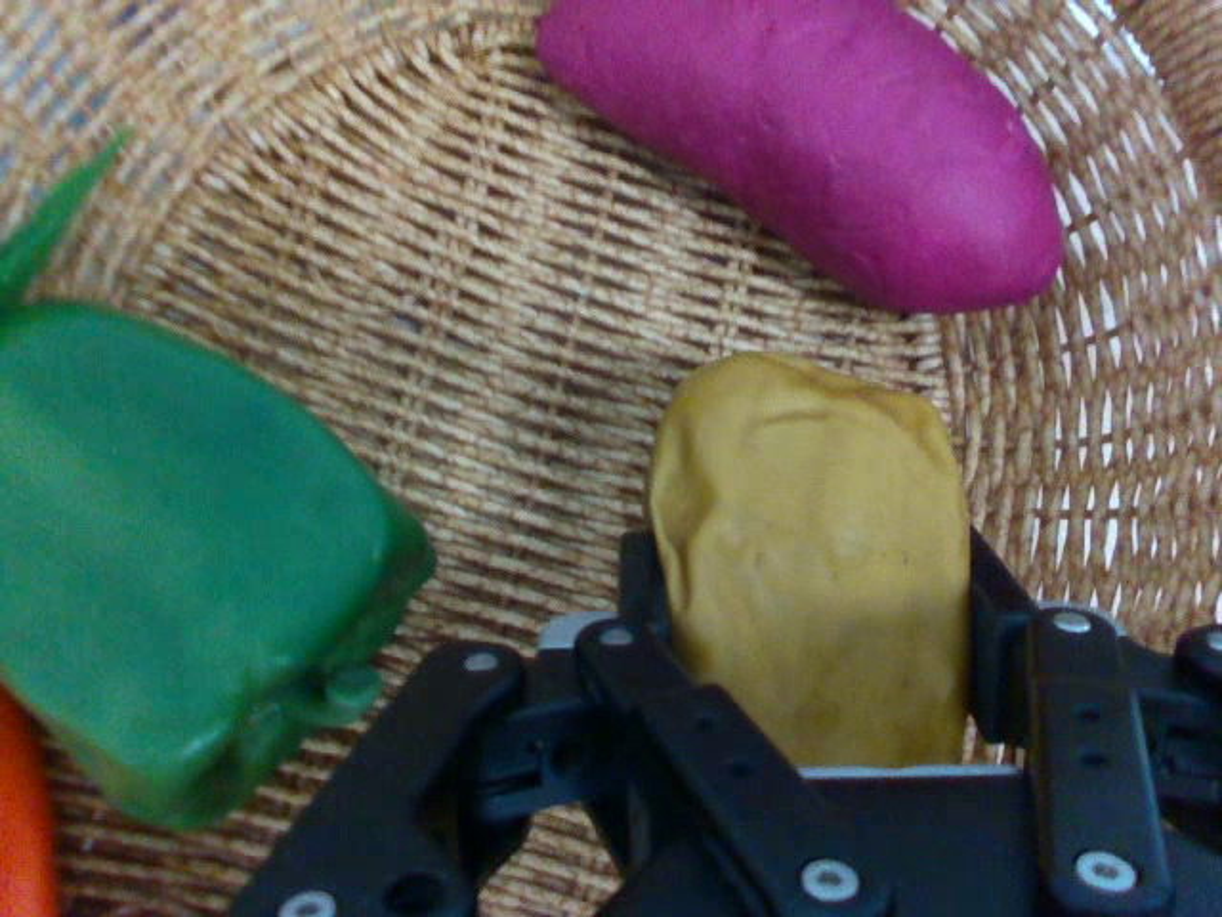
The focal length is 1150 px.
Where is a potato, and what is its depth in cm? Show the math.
Position in the image: (814, 553)
Endpoints: (660, 557), (968, 562)
Size in the image = sqrt((968 - 660)**2 + (562 - 557)**2) = 308 px
Physical size ~ 4.5 cm
Distance from the camera = focal length * physical size / size in the image = 1150 * 4.5 / 308 = 16.8 cm
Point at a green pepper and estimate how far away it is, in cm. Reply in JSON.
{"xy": [172, 553], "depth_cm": 17.1}
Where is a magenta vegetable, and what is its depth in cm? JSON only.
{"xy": [814, 136], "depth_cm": 21.9}
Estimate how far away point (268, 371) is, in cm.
24.3
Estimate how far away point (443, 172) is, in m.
0.258
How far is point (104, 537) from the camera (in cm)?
17.0
